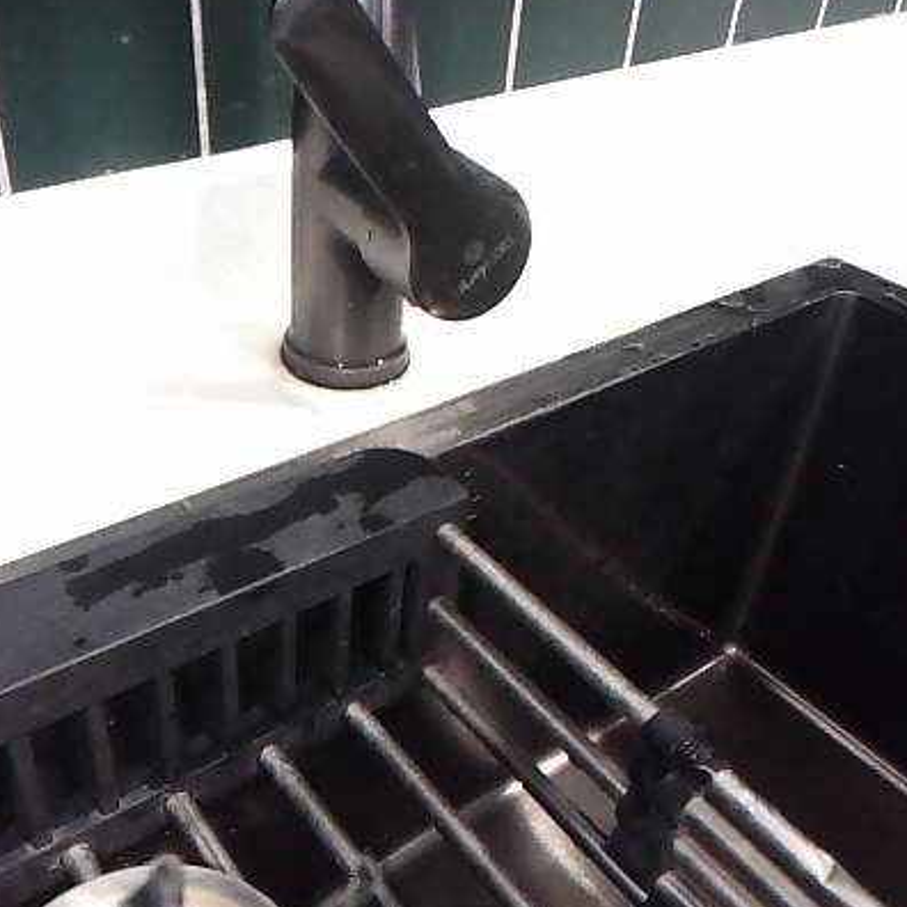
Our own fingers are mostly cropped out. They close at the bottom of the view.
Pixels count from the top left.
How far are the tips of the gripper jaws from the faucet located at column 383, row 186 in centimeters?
Approx. 22.0 centimetres.
